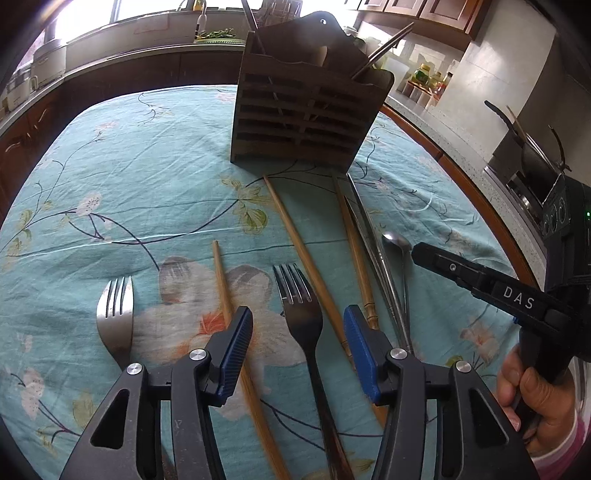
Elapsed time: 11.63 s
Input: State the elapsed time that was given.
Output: The elapsed time is 11.63 s.
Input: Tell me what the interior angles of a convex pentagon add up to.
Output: 540 degrees
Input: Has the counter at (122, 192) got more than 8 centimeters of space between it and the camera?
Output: yes
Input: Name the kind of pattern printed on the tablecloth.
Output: Flowers and branches
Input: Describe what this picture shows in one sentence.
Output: Two black gripper devices, one with a hand on it, are held over a kitchen table with forks, chopsticks and a brown utensil holder on a blue floral tablecloth.
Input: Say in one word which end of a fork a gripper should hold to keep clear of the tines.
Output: Handle
